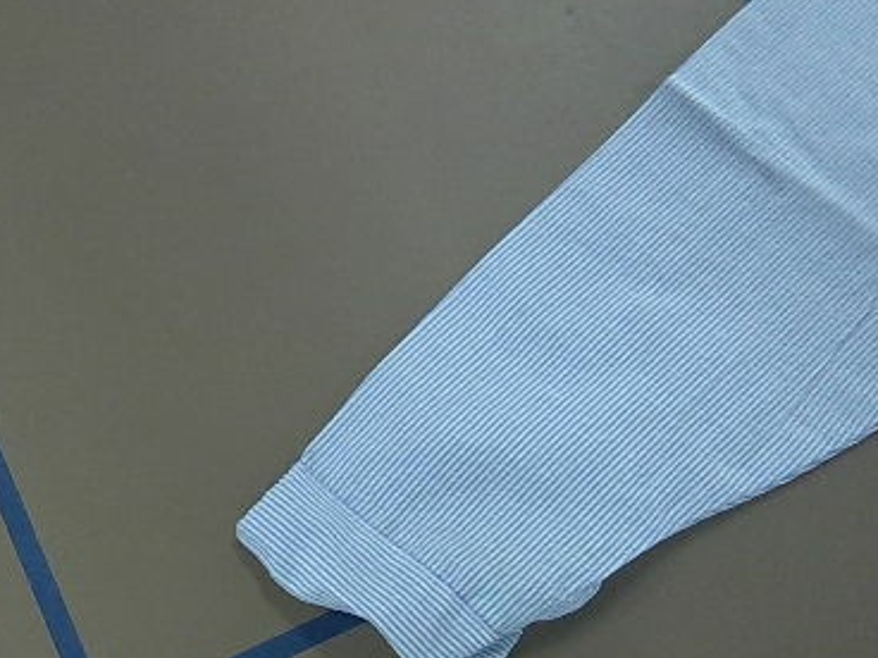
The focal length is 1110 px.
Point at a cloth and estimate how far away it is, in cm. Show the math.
Location: (795, 249)
Edge pixels: (583, 166), (839, 452)
Apparent span = sqrt((839 - 583)**2 + (452 - 166)**2) = 384 px
Physical span ~ 16.3 cm
Distance = focal length * physical span / apparent span = 1110 * 16.3 / 384 = 47.1 cm
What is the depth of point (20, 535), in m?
0.456
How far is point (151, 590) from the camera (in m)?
0.448
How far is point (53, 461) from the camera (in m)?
0.464
